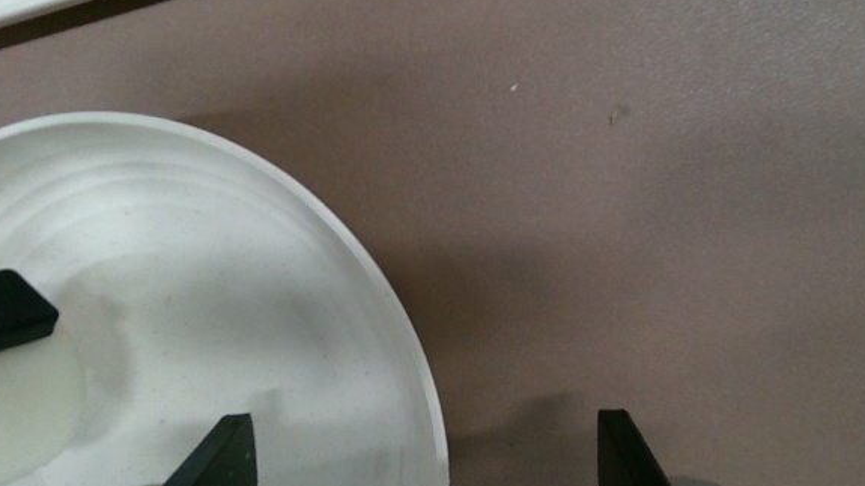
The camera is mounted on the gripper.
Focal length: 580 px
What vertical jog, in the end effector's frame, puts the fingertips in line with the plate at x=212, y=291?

3.3 centimeters up

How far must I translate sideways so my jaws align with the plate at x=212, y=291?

6.6 centimeters to the left

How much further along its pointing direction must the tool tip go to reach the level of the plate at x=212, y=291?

about 1.8 centimeters

